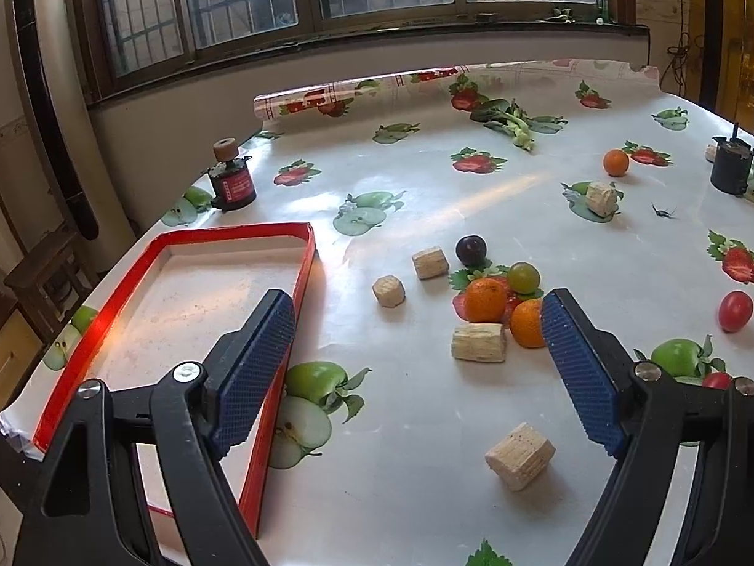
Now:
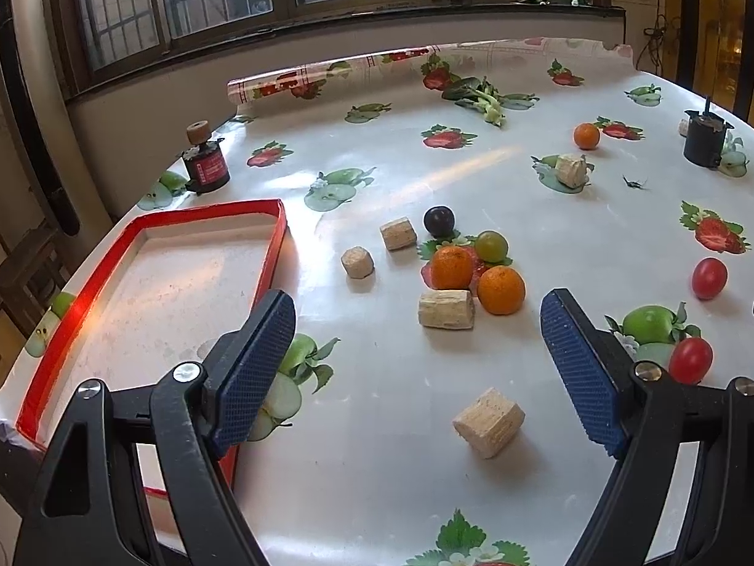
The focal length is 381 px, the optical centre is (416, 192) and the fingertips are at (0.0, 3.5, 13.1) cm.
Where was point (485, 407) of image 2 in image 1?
[517, 442]
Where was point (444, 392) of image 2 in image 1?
[475, 425]
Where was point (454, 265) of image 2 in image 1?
[488, 298]
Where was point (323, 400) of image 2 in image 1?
[354, 431]
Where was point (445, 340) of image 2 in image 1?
[477, 373]
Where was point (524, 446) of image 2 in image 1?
[552, 479]
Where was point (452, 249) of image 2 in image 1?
[486, 282]
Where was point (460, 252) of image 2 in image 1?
[494, 285]
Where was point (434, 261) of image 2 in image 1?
[467, 293]
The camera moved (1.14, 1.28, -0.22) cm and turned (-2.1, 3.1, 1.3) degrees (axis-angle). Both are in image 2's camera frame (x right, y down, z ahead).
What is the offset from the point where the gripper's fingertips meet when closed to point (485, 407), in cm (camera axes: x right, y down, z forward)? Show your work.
In image 1: (517, 442)
Lens distortion: too large to triangulate
Depth by eye ≈ 17.4 cm
Right of the camera ≈ 3.6 cm
Down from the camera ≈ 11.3 cm
From the fingertips = (right, down, depth) - fingertips = (3.6, 11.3, 17.4) - (0.0, 3.5, 13.1) = (3.6, 7.8, 4.3) cm
Between the fingers? no
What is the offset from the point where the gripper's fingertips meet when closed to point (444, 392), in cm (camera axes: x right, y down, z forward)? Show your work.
In image 1: (475, 425)
Lens distortion: too large to triangulate
Depth by eye ≈ 21.1 cm
Right of the camera ≈ 1.7 cm
Down from the camera ≈ 12.3 cm
From the fingertips = (right, down, depth) - fingertips = (1.7, 12.3, 21.1) - (0.0, 3.5, 13.1) = (1.7, 8.8, 8.0) cm
Between the fingers? no
